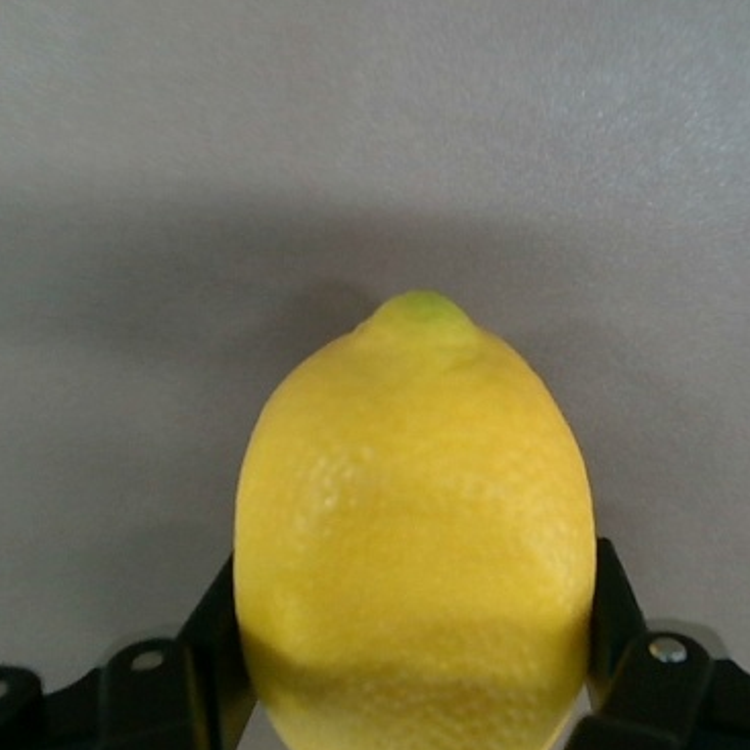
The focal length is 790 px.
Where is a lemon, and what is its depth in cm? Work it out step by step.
Position in the image: (415, 518)
Edge pixels: (236, 533), (593, 533)
Size in the image = 593 - 236 = 357 px
True size ≈ 5.7 cm
Distance = focal length · true size / size in the image = 790 · 5.7 / 357 = 12.6 cm
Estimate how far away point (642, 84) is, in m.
0.17
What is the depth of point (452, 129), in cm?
17.1
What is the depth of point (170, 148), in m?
0.17
